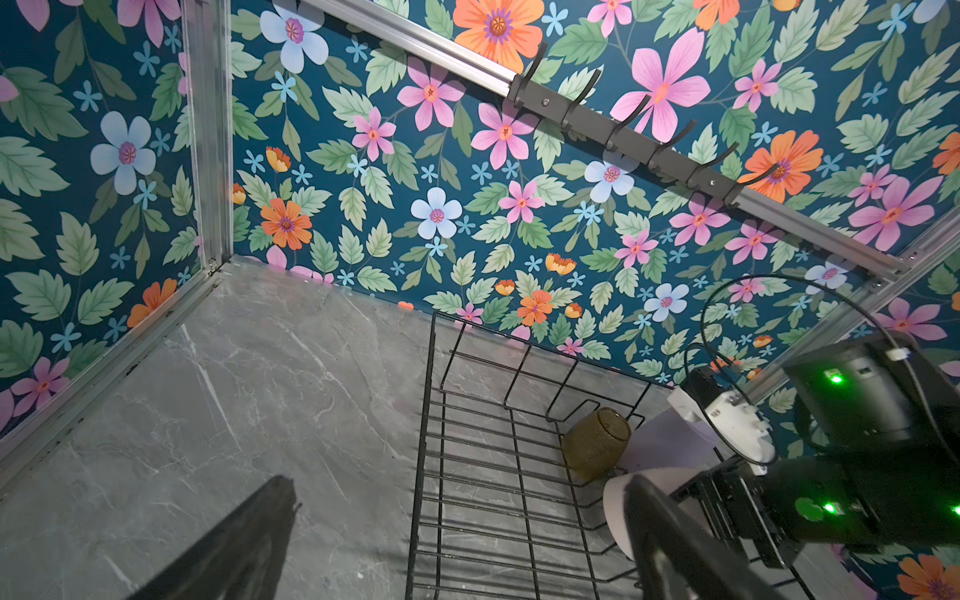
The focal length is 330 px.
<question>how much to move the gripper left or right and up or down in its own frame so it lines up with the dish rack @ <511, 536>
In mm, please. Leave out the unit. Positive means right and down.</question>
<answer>(65, 329)</answer>
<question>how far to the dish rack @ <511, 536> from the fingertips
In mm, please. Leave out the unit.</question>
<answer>382</answer>
